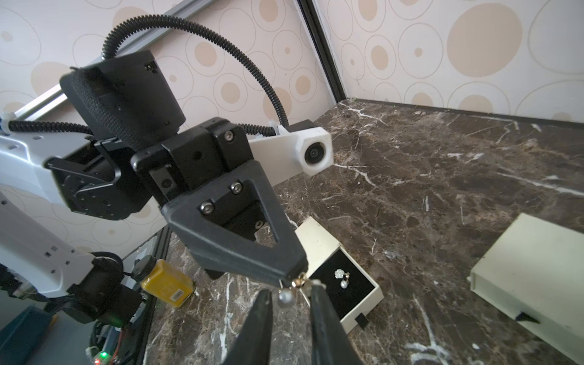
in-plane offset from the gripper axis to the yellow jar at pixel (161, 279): Left: 237 millimetres, down: 224 millimetres.
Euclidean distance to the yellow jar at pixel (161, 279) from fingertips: 378 millimetres.
